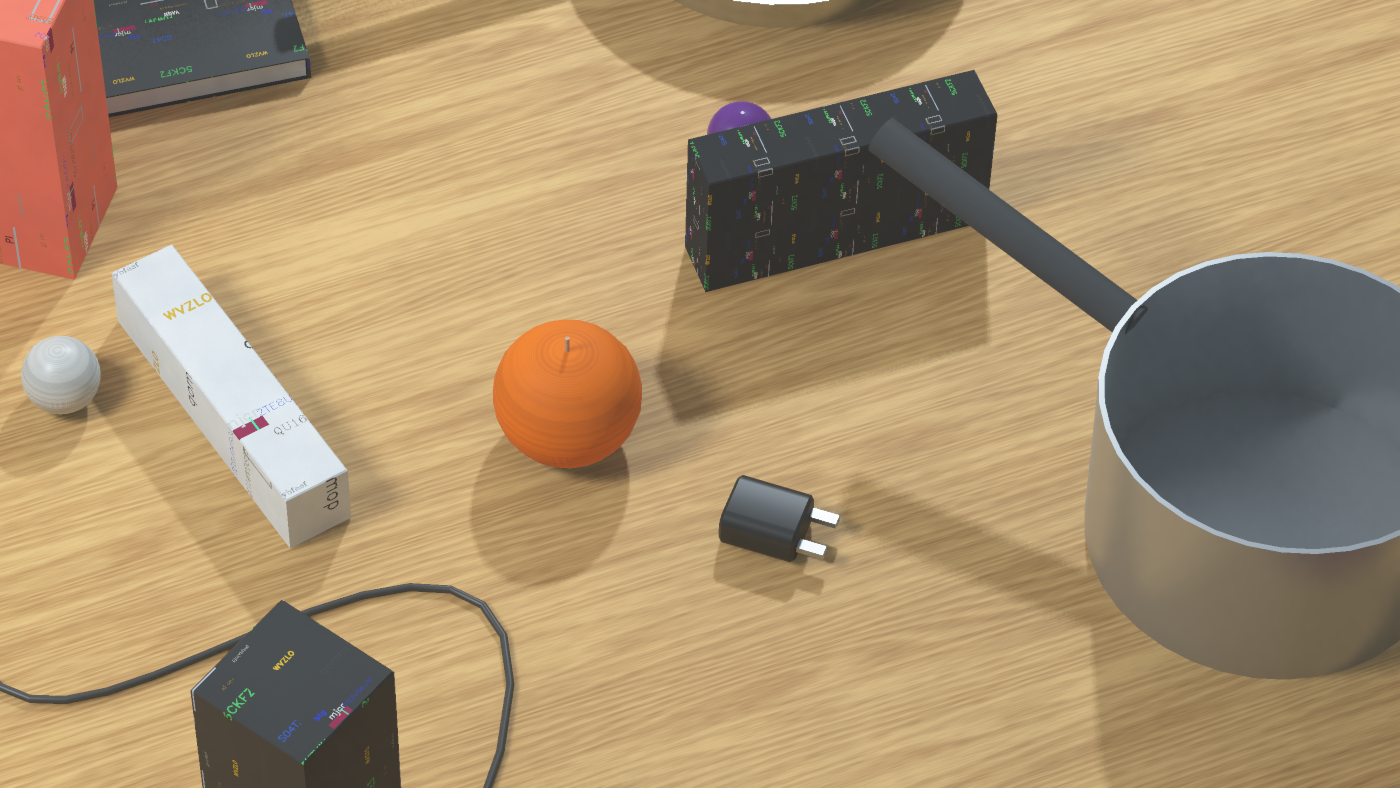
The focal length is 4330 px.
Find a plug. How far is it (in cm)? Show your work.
Pixel: (772, 520)
Edges: (769, 555), (789, 488)
Size in the image = sqrt((789 - 769)^2 + (555 - 488)^2) = 70 px
Actual size ≈ 3.8 cm
Distance from the camera = focal length * actual size / size in the image = 4330 * 3.8 / 70 = 235.1 cm
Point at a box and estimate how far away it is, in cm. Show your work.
Pixel: (232, 396)
Edges: (195, 422), (267, 367)
Size in the image = sqrt((267 - 195)^2 + (422 - 367)^2) = 91 px
Actual size ≈ 5.2 cm
Distance from the camera = focal length * actual size / size in the image = 4330 * 5.2 / 91 = 247.4 cm
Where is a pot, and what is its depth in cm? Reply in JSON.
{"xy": [1229, 442], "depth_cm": 236.8}
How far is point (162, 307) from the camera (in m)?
2.36
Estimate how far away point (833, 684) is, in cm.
226.8
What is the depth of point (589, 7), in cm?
256.8
